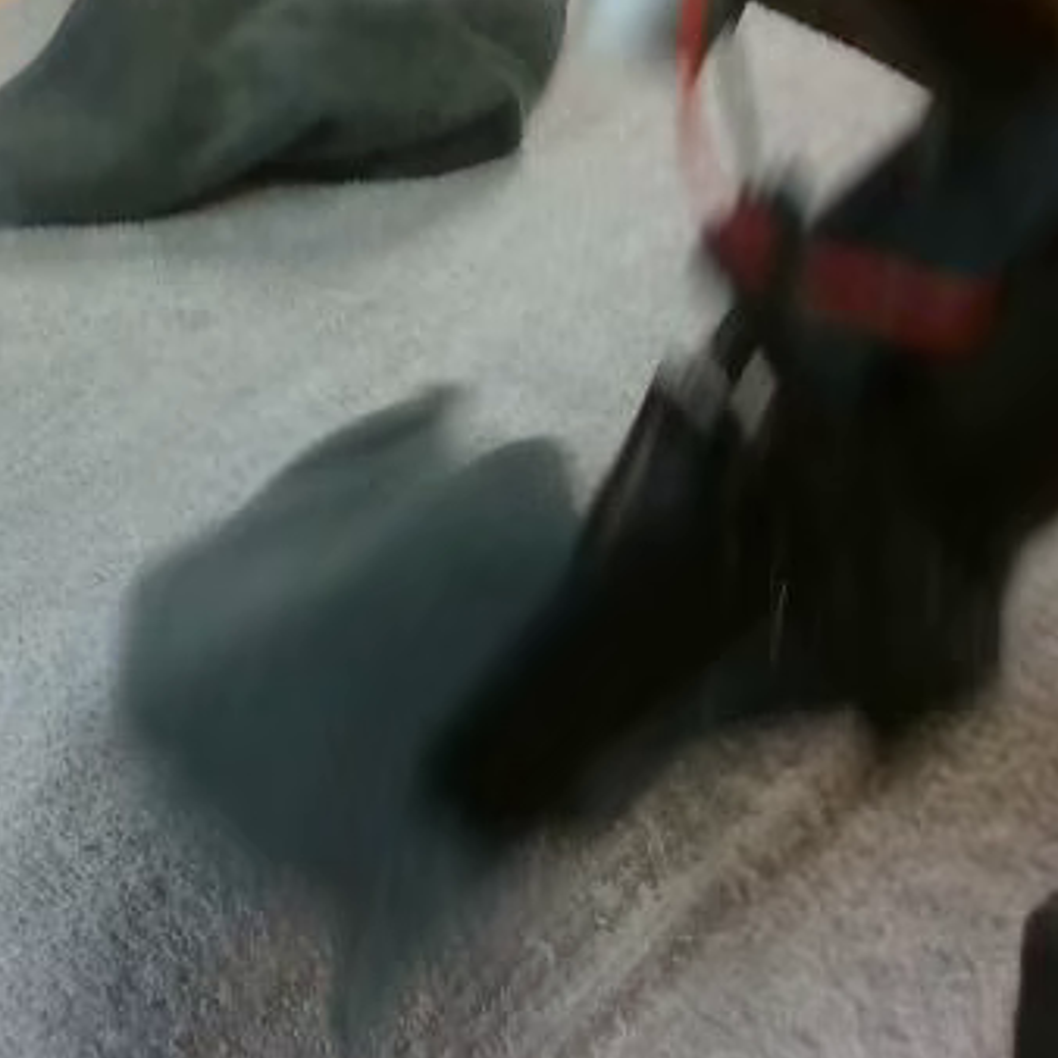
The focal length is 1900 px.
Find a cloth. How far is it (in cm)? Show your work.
Pixel: (358, 54)
Edges: (51, 39), (518, 144)
Apparent span = √((518 - 51)² + (144 - 39)²) = 479 px
Actual span ≈ 17.1 cm
Depth = focal length × actual span / apparent span = 1900 × 17.1 / 479 = 67.8 cm
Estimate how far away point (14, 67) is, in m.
0.710
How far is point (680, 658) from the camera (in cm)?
33.2
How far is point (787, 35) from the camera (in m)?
0.745
